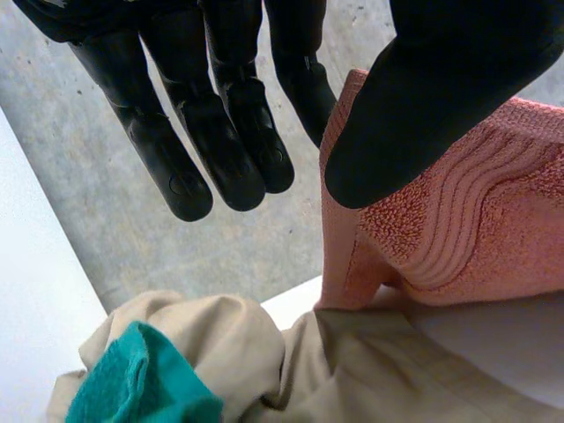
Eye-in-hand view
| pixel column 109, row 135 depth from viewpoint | 59.3cm |
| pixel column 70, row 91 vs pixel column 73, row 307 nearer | Pixel column 73, row 307 |
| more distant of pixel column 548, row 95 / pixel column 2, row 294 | Pixel column 548, row 95 |
